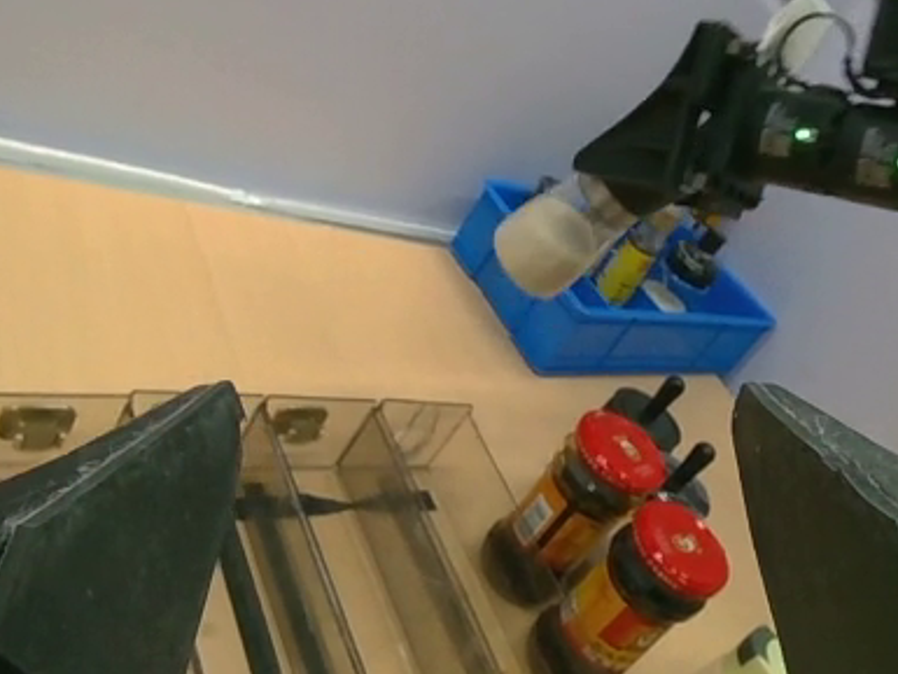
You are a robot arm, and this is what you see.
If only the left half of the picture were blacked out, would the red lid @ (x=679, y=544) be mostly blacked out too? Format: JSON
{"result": "no"}
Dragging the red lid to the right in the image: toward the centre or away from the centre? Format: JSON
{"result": "away from the centre"}
